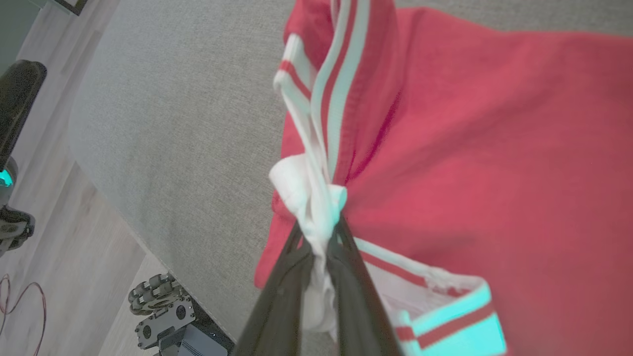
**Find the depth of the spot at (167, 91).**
9.3 inches from the camera.

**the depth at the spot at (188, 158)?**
About 8.3 inches.

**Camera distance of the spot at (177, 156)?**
The depth is 8.6 inches.

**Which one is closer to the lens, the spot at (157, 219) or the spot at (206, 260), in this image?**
The spot at (206, 260), by the look of it.

